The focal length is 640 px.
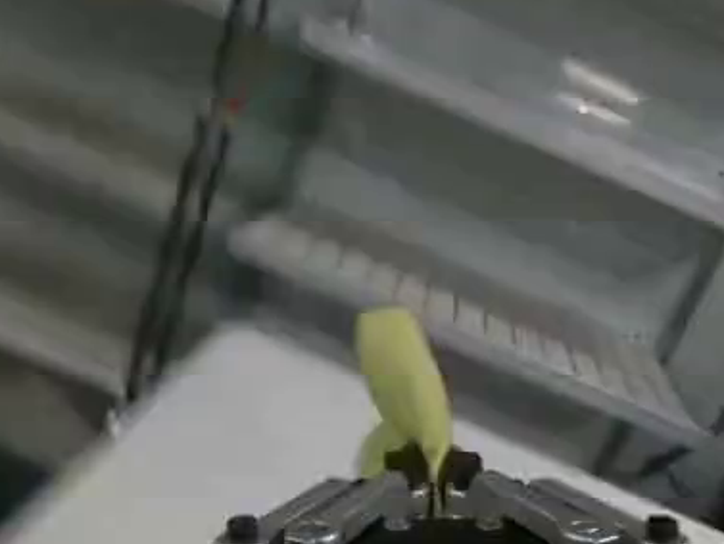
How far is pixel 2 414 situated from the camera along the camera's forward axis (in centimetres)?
120.0

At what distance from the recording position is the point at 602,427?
142.3cm

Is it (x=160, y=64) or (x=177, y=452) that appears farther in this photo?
(x=160, y=64)

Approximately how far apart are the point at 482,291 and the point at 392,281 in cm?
23.9

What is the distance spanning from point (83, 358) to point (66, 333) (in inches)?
3.89

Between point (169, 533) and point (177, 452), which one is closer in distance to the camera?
point (169, 533)

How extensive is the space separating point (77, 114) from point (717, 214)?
1231 millimetres

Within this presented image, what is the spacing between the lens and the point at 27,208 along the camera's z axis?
147.4 centimetres

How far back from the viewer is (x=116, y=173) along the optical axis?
111.3 cm

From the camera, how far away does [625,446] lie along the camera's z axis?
4.622 feet

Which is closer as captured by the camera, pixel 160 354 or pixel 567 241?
pixel 160 354

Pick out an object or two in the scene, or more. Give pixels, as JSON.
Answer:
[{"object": "green fabric", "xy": [410, 393]}]

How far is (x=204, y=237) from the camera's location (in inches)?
40.76

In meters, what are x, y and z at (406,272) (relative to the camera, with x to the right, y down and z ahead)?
(0.089, 0.001, 1.252)

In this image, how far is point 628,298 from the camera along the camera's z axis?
1.39m

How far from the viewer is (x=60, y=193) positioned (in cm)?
144.8

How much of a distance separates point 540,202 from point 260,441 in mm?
1026

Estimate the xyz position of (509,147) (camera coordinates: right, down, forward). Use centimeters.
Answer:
(31.5, -26.3, 134.4)
